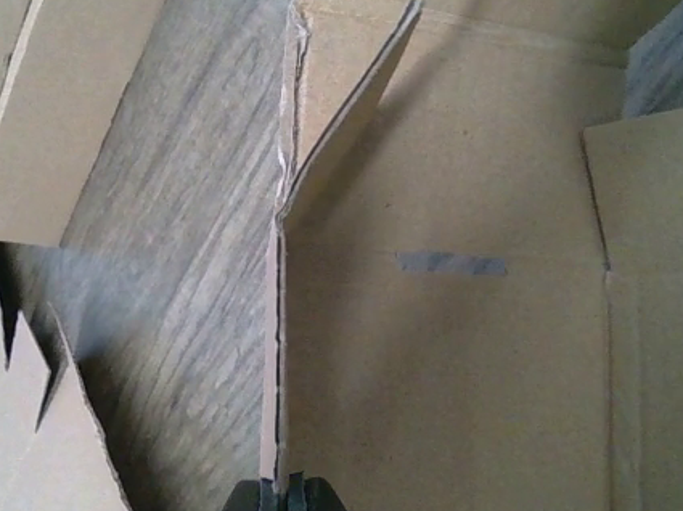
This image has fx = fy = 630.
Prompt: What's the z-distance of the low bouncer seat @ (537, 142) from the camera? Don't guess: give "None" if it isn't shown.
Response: None

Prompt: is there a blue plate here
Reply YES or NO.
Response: NO.

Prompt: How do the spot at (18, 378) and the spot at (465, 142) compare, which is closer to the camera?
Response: The spot at (465, 142).

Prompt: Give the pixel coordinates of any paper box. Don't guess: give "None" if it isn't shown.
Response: (450, 428)

